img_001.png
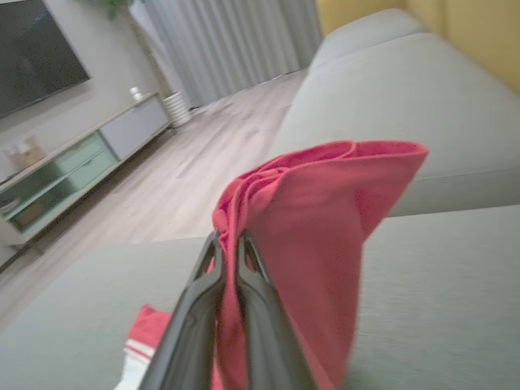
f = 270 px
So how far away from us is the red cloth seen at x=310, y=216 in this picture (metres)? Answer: 0.13 m
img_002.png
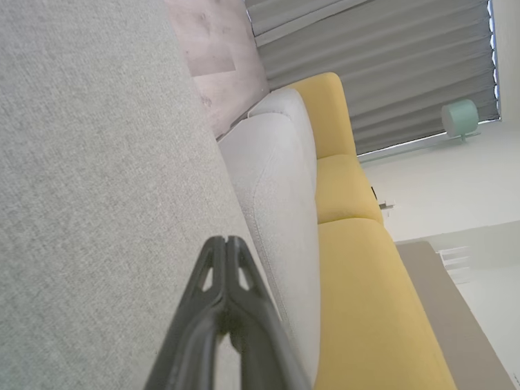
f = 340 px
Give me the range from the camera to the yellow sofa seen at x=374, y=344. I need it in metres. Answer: 0.96 m
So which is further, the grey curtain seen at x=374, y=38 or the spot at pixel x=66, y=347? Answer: the grey curtain seen at x=374, y=38
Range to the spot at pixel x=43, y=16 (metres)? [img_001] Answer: 2.10 m
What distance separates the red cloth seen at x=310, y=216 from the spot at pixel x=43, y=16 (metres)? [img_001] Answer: 3.08 m
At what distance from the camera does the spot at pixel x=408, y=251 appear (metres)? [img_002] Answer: 1.89 m
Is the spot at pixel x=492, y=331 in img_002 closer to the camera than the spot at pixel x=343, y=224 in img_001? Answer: no
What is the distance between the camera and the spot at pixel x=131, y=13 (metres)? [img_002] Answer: 0.27 m
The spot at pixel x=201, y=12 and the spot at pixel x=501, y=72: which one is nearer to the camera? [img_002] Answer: the spot at pixel x=201, y=12
